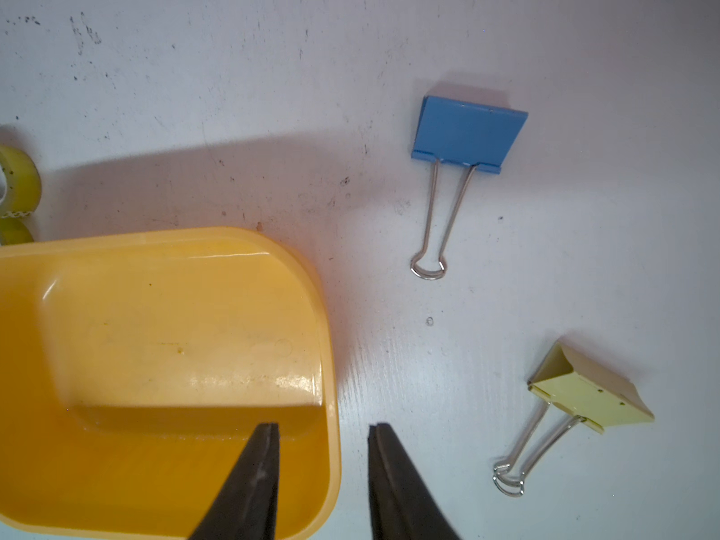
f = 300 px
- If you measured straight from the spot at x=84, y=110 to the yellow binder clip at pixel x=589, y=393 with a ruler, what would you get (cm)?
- The Euclidean distance from the spot at x=84, y=110 to the yellow binder clip at pixel x=589, y=393 measures 36.4 centimetres.
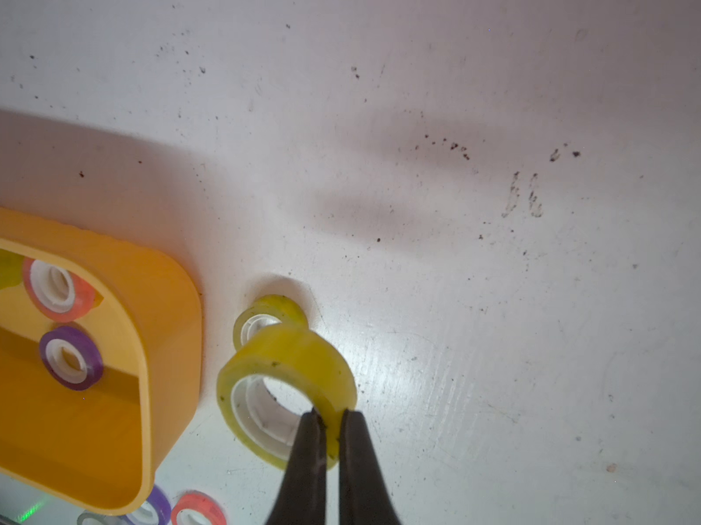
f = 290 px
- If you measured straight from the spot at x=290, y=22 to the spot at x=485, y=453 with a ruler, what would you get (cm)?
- The Euclidean distance from the spot at x=290, y=22 to the spot at x=485, y=453 measures 26.8 centimetres.
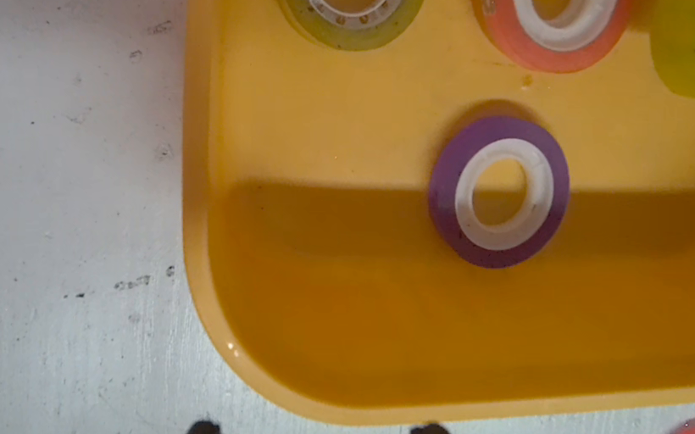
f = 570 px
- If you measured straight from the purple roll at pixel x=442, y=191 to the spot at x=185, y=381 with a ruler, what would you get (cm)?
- The Euclidean distance from the purple roll at pixel x=442, y=191 to the spot at x=185, y=381 measures 11.3 centimetres.
